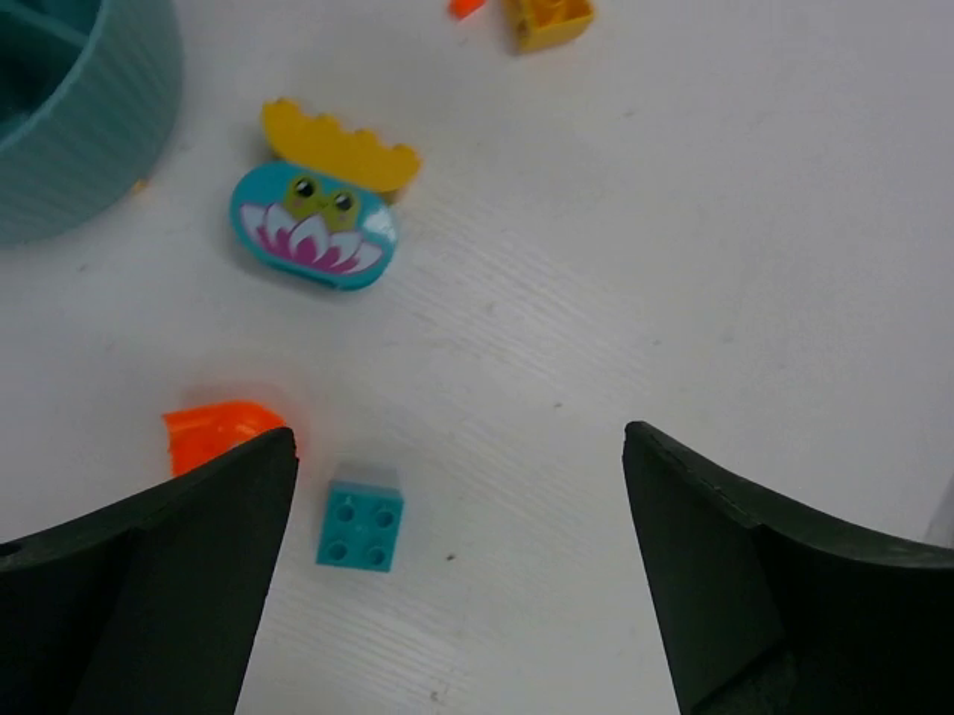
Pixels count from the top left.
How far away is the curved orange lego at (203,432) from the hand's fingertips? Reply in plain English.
5 inches from the fingertips.

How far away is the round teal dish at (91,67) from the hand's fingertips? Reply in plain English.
5 inches from the fingertips.

